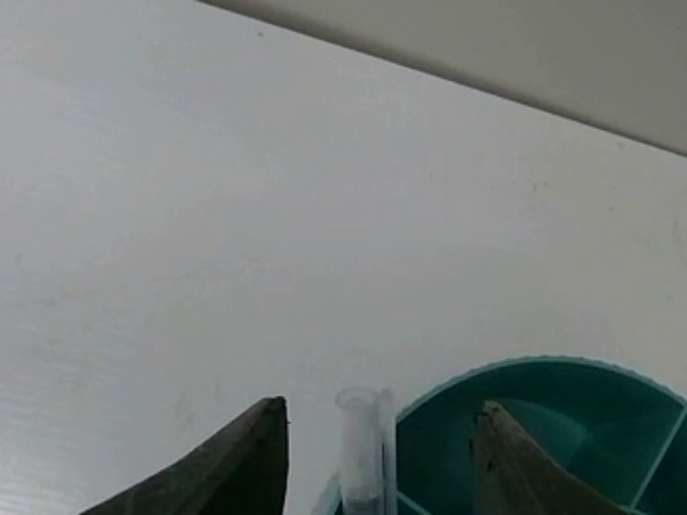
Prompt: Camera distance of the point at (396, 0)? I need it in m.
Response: 0.321 metres

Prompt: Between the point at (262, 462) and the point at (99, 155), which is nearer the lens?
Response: The point at (262, 462)

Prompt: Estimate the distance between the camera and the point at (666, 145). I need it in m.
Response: 0.361 metres

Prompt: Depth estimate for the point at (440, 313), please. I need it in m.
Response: 0.327 metres

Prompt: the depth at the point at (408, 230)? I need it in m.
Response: 0.337 metres

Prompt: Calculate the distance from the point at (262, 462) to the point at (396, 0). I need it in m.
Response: 0.241 metres

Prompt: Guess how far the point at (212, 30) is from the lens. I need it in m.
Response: 0.353 metres

